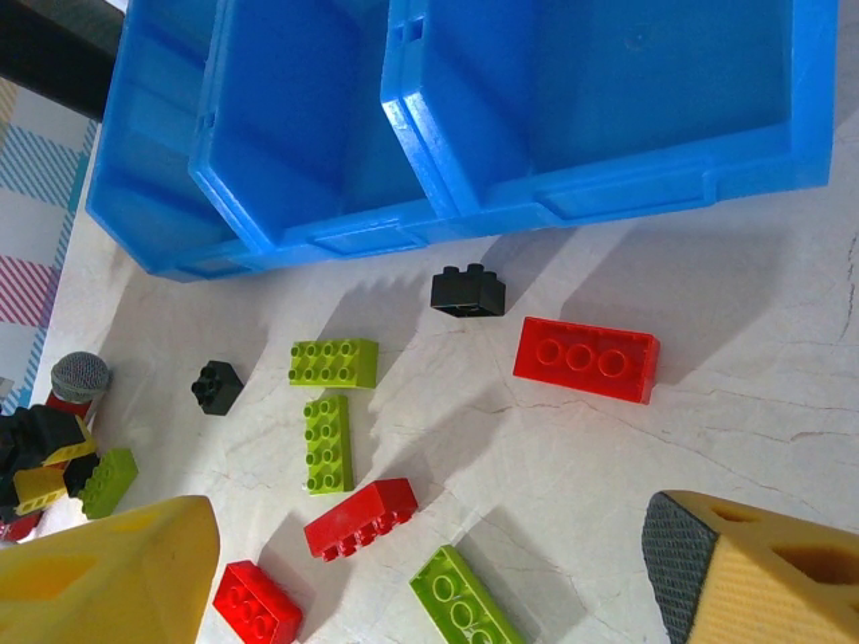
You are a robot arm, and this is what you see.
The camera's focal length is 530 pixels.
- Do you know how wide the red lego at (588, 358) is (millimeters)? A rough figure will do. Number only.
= 30
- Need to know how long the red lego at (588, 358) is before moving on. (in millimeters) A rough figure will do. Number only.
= 64
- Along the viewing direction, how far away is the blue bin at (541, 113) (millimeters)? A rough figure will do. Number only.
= 315
